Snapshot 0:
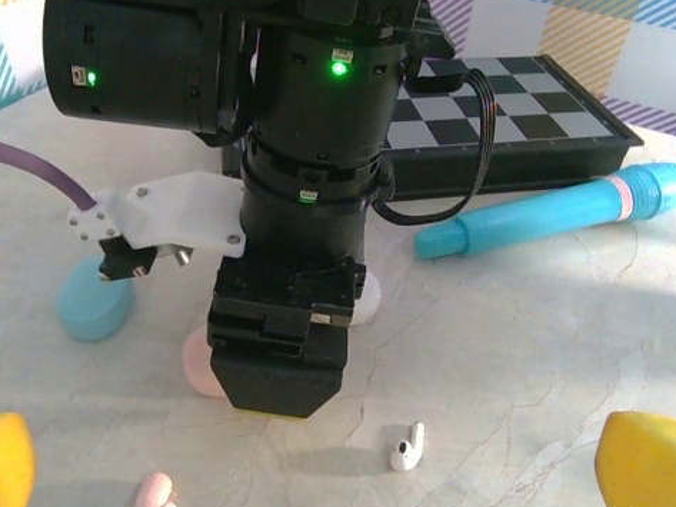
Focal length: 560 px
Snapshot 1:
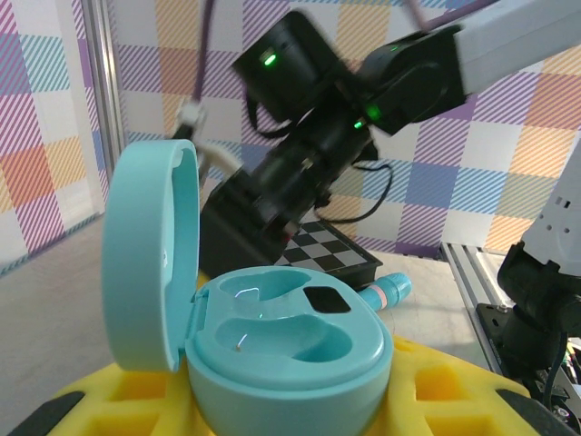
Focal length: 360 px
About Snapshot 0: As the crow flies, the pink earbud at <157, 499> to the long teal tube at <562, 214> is 33.7 cm.
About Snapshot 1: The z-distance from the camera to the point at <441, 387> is 6.8 cm.
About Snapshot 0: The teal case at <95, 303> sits 34.4 cm from the camera.
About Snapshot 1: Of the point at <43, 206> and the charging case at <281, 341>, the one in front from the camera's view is the charging case at <281, 341>.
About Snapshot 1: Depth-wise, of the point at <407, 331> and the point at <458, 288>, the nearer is the point at <407, 331>.
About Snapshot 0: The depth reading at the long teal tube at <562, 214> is 43.1 cm.
